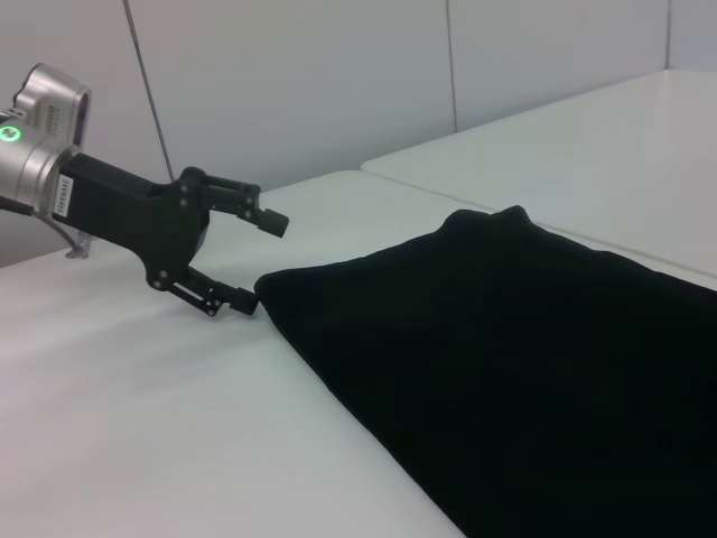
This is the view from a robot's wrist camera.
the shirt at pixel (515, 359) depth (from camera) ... 39.8 centimetres
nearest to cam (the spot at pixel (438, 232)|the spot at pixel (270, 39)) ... the spot at pixel (438, 232)
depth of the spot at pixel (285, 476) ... 33.3 centimetres
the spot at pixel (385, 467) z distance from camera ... 32.9 centimetres
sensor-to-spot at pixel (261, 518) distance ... 30.9 centimetres
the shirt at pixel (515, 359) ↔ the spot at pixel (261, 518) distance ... 17.3 centimetres
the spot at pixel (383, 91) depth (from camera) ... 89.0 centimetres
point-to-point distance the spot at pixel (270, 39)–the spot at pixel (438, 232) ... 36.3 centimetres
